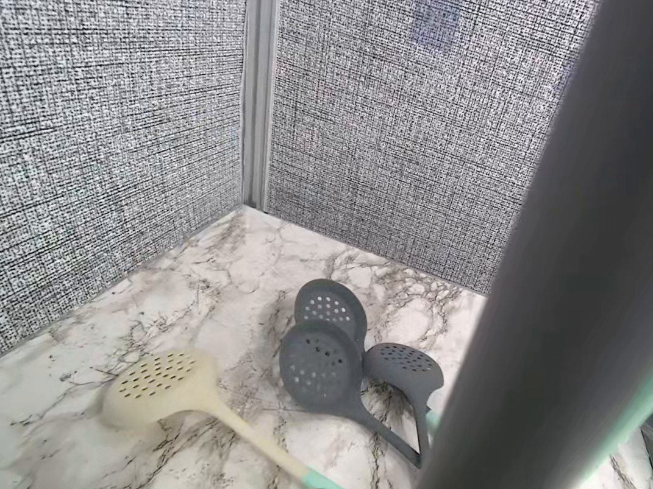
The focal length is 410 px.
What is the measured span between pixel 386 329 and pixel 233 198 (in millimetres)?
397

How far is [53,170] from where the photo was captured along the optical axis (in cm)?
48.8

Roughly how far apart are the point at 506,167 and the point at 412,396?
0.410 meters

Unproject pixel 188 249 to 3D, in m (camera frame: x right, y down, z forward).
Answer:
(-0.193, 0.010, 0.638)

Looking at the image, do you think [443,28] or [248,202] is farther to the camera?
[248,202]

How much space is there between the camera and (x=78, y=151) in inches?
20.02

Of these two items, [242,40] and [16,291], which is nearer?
[16,291]

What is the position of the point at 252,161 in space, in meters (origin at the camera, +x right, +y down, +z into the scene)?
(-0.128, -0.141, 0.803)

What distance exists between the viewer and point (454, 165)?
2.224 ft

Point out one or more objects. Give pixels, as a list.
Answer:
- pole [558, 282]

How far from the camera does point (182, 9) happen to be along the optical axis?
22.96 inches

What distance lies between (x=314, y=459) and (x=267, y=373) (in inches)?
4.36

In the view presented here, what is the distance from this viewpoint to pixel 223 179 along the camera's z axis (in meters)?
0.759

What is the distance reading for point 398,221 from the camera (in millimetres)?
758

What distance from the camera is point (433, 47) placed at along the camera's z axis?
62.2cm

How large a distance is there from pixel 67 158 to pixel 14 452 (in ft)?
0.906

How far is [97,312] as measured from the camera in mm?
510

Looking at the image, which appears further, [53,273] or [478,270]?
[478,270]
